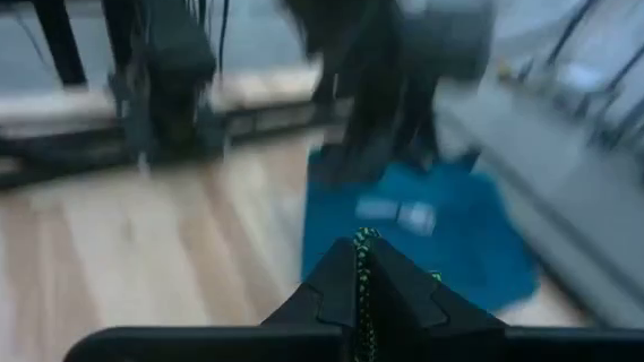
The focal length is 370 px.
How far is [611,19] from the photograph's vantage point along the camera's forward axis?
278.7 cm

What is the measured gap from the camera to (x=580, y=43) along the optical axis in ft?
9.884

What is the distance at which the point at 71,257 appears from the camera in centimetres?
36.7

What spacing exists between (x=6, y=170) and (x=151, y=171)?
0.480 ft

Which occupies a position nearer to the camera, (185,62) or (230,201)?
(185,62)

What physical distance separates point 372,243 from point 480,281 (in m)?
0.407

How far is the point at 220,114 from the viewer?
528mm

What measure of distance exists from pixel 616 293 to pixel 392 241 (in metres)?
1.667

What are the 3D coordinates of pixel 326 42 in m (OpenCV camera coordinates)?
(0.003, -0.090, 0.241)

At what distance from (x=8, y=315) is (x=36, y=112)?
28.0 cm

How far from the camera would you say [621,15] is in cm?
273.1

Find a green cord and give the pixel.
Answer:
(360, 311)

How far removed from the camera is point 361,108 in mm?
267

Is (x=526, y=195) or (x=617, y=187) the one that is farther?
(x=617, y=187)

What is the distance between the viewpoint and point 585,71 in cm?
289.2

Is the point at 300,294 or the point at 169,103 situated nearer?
the point at 300,294

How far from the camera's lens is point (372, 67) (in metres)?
0.248

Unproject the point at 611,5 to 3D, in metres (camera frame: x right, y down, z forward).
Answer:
(2.204, -1.339, 2.777)
